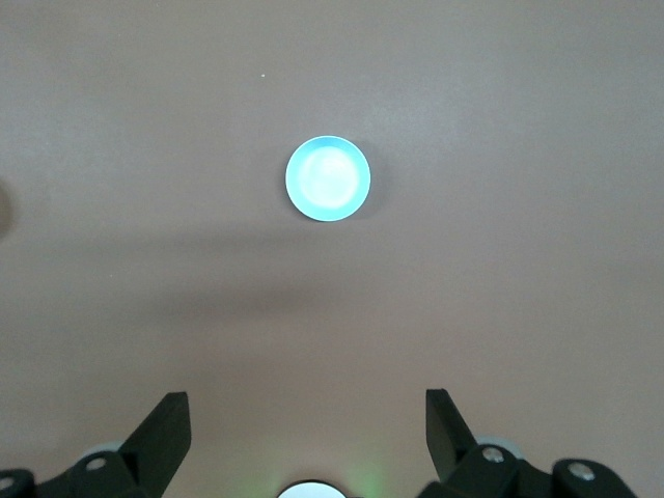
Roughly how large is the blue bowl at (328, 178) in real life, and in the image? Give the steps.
True size ≈ 12.3 cm
Edges: (327, 136), (327, 221)
Size in pixels = 221 − 136 = 85 px
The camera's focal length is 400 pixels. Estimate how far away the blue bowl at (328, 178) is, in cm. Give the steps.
Distance = focal length × true size ÷ size in pixels = 400 × 12.3 ÷ 85 = 57.9 cm
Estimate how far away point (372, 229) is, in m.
0.63
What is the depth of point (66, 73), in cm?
58.3
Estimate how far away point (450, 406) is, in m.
0.13
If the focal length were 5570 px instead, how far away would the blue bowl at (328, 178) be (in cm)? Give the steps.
Distance = focal length × true size ÷ size in pixels = 5570 × 12.3 ÷ 85 = 806.0 cm
